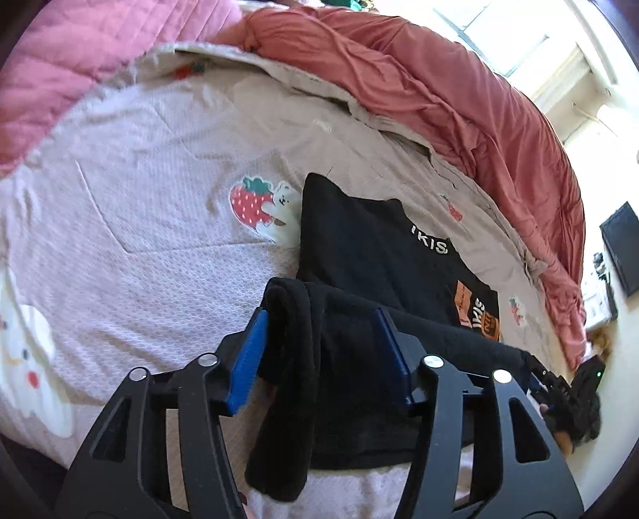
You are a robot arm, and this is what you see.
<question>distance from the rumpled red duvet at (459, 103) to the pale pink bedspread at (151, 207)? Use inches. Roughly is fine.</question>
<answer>27 in</answer>
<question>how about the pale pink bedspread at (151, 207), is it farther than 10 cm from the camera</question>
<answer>yep</answer>
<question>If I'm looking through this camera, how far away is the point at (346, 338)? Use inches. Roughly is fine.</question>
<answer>6 in</answer>
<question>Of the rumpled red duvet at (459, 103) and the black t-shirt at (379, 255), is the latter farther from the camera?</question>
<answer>nope</answer>
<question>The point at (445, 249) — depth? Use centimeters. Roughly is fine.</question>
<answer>35 cm</answer>
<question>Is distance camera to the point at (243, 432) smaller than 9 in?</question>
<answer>yep</answer>
